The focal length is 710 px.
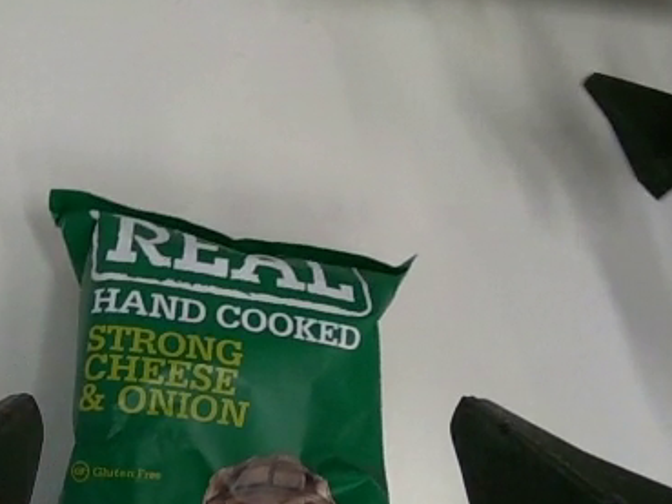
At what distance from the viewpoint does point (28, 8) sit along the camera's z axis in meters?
0.40

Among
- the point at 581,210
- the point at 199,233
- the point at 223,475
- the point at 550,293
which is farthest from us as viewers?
the point at 581,210

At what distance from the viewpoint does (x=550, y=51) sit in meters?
0.60

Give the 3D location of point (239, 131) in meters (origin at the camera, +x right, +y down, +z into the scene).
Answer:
(-0.059, -0.072, 0.436)

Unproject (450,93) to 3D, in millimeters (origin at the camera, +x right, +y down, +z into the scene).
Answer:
(80, -111, 528)

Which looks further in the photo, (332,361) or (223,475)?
(332,361)

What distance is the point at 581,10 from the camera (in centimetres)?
63.3

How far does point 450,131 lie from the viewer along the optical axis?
20.30 inches

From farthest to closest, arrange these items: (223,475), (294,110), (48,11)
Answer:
(294,110) > (48,11) > (223,475)

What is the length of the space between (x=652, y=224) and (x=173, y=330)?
42.5cm

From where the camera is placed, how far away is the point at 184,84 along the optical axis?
0.43 m

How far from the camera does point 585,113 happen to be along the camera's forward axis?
590 millimetres

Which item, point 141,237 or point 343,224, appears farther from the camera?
point 343,224

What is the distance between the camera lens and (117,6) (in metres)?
0.43

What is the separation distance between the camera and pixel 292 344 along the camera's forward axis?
12.58 inches

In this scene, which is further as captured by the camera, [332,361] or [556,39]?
[556,39]

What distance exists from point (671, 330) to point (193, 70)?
15.47 inches

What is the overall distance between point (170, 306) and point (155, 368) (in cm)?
2.9

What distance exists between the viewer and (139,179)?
394mm

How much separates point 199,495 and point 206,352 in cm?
6.1

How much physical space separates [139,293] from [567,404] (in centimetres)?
30.9

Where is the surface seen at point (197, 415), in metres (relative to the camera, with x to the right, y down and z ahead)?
(-0.059, 0.070, 0.294)

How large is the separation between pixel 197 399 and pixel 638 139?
313 mm
